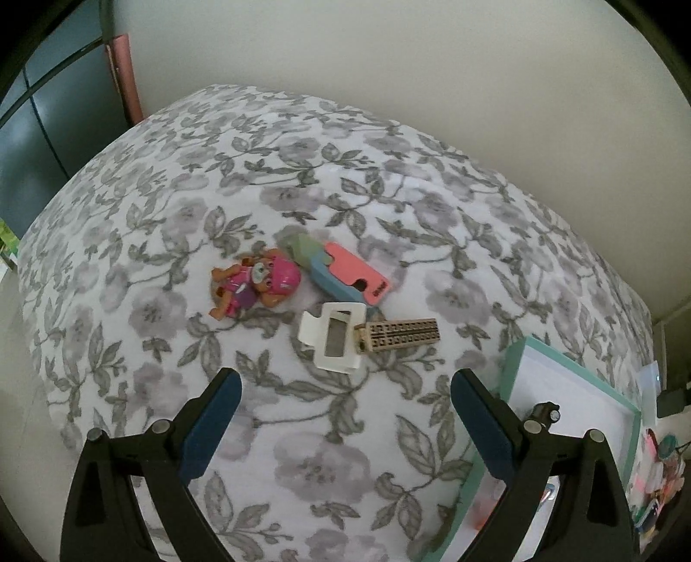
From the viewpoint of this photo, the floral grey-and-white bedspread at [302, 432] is 7.2 inches away.
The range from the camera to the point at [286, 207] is 10.9 inches.
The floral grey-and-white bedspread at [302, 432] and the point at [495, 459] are 6.0 inches apart.
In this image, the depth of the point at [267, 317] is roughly 8.8 inches.
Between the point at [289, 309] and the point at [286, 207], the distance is 4.7 inches.
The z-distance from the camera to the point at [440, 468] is 6.9 inches.
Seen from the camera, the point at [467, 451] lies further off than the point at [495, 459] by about 4.6 inches.
